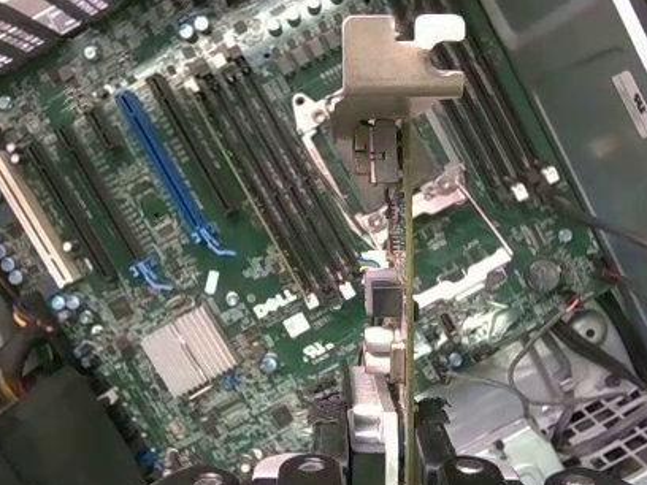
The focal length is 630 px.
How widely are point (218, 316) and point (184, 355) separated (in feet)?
0.099

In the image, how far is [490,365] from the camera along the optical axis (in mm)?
386

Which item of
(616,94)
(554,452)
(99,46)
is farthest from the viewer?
(99,46)

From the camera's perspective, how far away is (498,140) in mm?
365

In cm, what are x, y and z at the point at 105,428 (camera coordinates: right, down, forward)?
(-12.2, 10.4, 35.3)

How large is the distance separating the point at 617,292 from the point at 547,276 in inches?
2.16

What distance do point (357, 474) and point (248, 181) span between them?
244mm

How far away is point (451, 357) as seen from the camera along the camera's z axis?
0.379 metres

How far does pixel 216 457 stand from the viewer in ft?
1.270

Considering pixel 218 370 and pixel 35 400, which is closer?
pixel 35 400

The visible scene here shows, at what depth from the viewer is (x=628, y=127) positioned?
27.6cm

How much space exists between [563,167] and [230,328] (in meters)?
0.221

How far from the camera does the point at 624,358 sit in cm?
39.9

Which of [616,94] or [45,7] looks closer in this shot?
[616,94]

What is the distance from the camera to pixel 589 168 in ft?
1.115

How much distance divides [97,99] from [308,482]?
315 millimetres

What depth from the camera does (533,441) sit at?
0.304m

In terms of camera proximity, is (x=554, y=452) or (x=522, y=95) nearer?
(x=554, y=452)

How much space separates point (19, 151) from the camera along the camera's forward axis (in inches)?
14.26

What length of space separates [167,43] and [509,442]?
28.6 cm

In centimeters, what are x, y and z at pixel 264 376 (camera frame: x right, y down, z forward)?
(-3.6, 8.1, 38.2)

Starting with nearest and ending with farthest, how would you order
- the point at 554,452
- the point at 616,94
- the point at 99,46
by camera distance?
1. the point at 616,94
2. the point at 554,452
3. the point at 99,46

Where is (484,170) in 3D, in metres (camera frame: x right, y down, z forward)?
(0.095, -0.043, 0.366)
